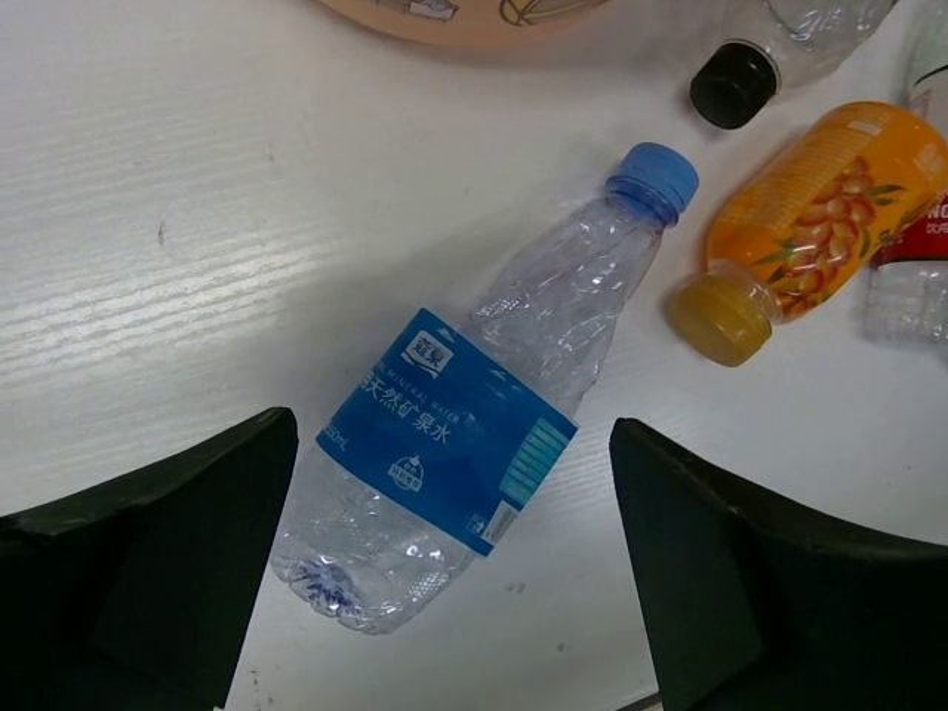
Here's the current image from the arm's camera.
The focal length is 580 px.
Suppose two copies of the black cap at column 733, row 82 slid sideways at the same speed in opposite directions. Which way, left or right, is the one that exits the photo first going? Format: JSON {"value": "right"}
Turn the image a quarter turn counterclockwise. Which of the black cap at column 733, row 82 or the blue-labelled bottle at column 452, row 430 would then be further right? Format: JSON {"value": "the blue-labelled bottle"}
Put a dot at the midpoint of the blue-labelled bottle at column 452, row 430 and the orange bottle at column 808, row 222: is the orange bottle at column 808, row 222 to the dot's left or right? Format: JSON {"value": "right"}
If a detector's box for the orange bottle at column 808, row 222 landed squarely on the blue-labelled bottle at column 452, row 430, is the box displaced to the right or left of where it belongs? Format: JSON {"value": "left"}
